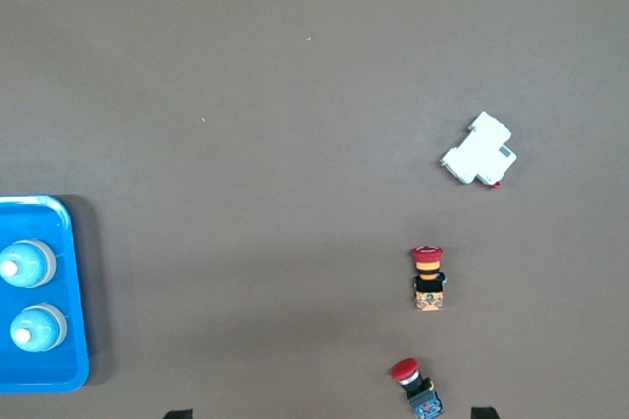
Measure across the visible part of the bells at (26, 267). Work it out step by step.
Physical size ≈ 6.0 cm
Opposite edges: (22, 241), (30, 286)
Apparent size = √((30 − 22)² + (286 − 241)²) = 46 px
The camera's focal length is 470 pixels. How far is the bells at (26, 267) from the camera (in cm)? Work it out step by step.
Distance from the camera = focal length × physical size / apparent size = 470 × 6.0 / 46 = 61.3 cm
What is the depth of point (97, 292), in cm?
63.5
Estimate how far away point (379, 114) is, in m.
0.582
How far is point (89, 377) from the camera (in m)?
0.653
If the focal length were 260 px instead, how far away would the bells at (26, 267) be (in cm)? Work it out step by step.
Distance from the camera = focal length × physical size / apparent size = 260 × 6.0 / 46 = 33.9 cm
